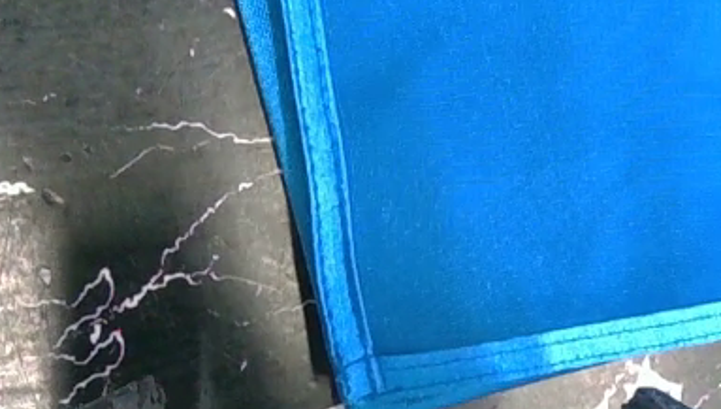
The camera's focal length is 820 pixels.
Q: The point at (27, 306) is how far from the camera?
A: Its depth is about 17.1 cm.
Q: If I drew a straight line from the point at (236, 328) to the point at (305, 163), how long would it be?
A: The distance is about 4.0 cm.
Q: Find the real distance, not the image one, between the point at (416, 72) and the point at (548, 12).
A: Around 3.4 cm, point to point.
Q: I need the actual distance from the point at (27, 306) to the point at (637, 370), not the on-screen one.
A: Best guess: 14.1 cm.
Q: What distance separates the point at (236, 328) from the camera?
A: Maybe 17.9 cm.
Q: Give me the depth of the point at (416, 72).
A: Depth: 17.8 cm.
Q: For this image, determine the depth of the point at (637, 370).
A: Looks like 19.7 cm.
